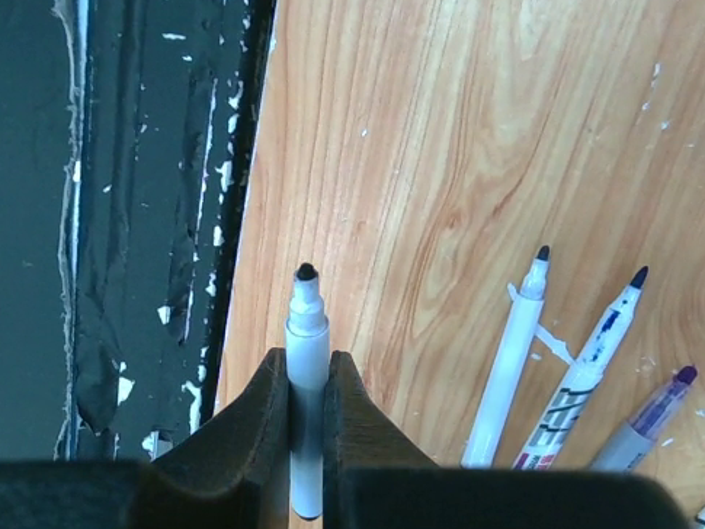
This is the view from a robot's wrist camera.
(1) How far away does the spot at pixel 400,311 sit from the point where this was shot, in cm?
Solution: approximately 19.9 cm
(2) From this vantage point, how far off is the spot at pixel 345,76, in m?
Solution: approximately 0.187 m
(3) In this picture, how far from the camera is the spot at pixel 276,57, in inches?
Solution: approximately 7.5 in
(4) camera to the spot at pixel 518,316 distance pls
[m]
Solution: approximately 0.182 m
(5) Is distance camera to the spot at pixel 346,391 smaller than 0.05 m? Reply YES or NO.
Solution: NO
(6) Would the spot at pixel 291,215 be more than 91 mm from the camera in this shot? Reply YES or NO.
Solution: YES
